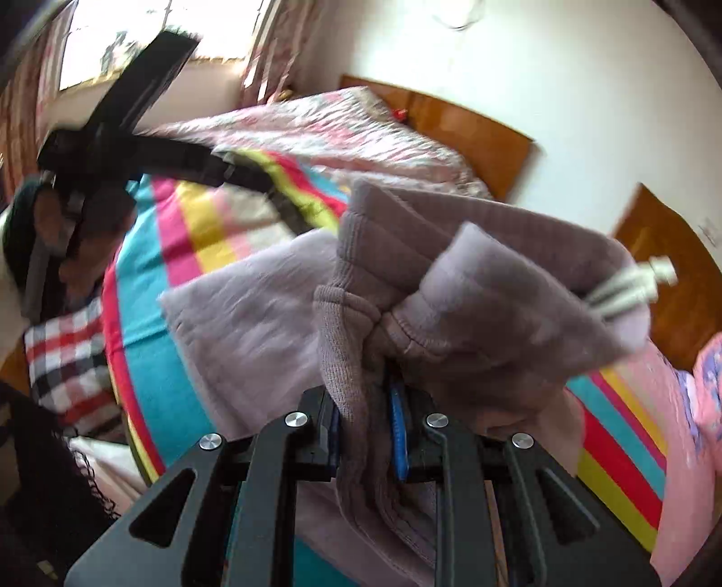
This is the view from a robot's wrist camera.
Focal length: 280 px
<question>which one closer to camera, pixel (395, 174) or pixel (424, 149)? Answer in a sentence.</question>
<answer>It looks like pixel (395, 174) is nearer.</answer>
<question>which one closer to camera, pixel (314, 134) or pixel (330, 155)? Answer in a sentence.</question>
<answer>It looks like pixel (330, 155) is nearer.</answer>
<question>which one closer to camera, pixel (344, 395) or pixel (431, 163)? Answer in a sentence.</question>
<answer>It looks like pixel (344, 395) is nearer.</answer>
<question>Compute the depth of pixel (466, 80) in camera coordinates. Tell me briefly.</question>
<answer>About 121.9 centimeters.</answer>
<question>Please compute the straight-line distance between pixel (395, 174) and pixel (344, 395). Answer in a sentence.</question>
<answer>My estimate is 110.2 centimeters.</answer>
